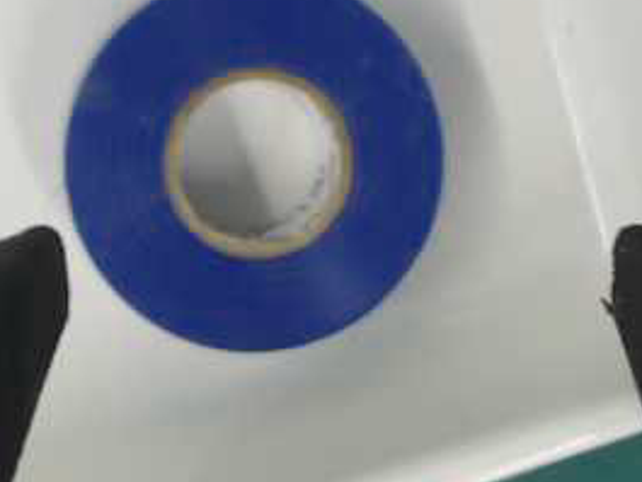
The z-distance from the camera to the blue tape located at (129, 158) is 31 centimetres.
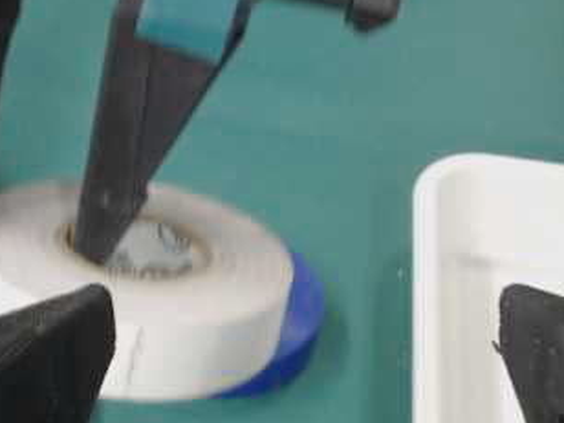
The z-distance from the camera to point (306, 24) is 63 centimetres.
